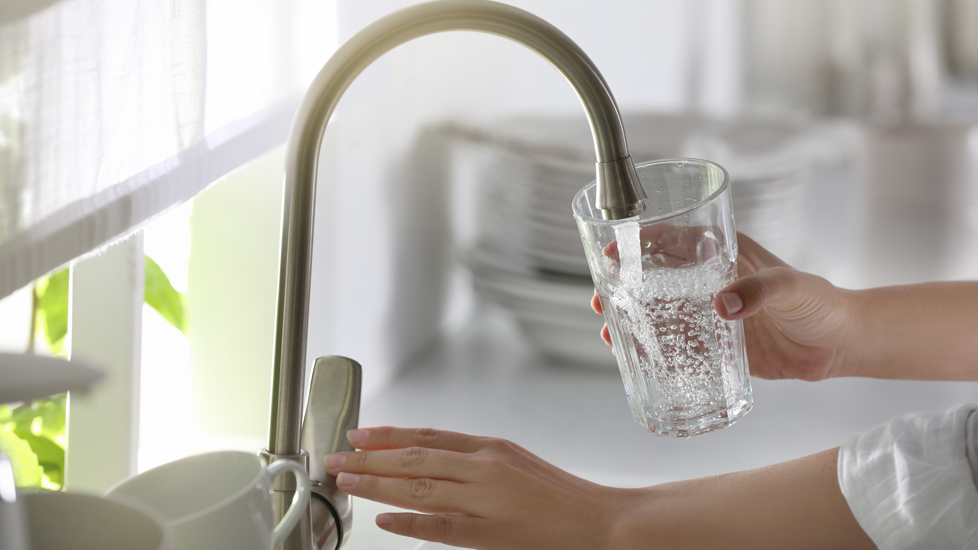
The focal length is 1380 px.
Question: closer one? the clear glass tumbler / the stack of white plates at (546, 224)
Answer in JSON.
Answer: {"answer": "clear glass tumbler"}

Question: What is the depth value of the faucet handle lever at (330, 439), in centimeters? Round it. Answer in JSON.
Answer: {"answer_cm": 75}

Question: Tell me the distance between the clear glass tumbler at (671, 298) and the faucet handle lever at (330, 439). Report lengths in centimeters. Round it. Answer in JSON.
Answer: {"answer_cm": 21}

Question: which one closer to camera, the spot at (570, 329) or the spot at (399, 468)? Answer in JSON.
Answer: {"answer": "spot at (399, 468)"}

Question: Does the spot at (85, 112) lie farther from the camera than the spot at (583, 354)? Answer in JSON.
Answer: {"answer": false}

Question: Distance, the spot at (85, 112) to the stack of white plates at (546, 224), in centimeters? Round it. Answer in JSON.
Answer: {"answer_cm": 52}

